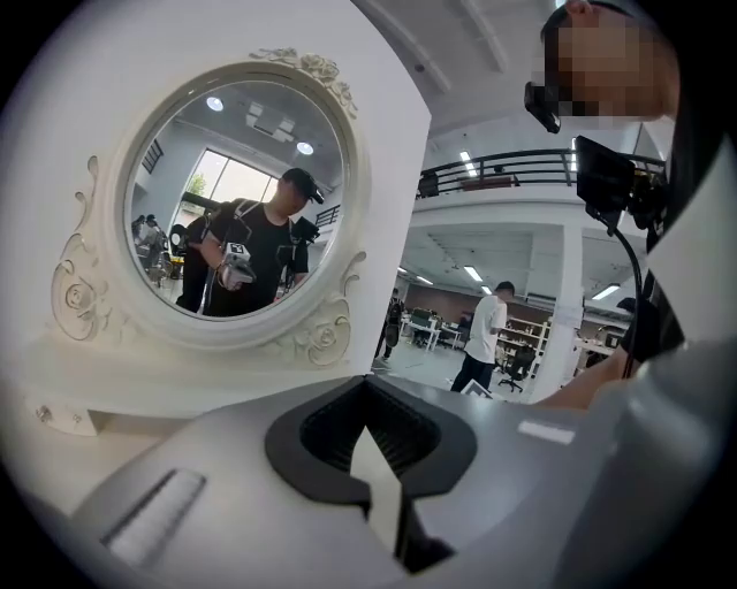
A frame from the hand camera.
<question>How much deeper does the surface at <447, 321> sit in the image than the surface at <373, 351>? In meters, please.</question>
<answer>4.4</answer>
<question>What is the distance between the camera and the surface at <326, 243>? In meters, please.</question>
<answer>0.4</answer>
<question>Checking: how far is the surface at <479, 188> from my camera right now? In meters, please.</question>
<answer>2.2</answer>
<question>Could you estimate how far the surface at <386, 344> is from the camera? In meters, please.</question>
<answer>3.7</answer>
<question>farther from camera: the surface at <499, 372> than the surface at <325, 375>? True or false?</question>
<answer>true</answer>
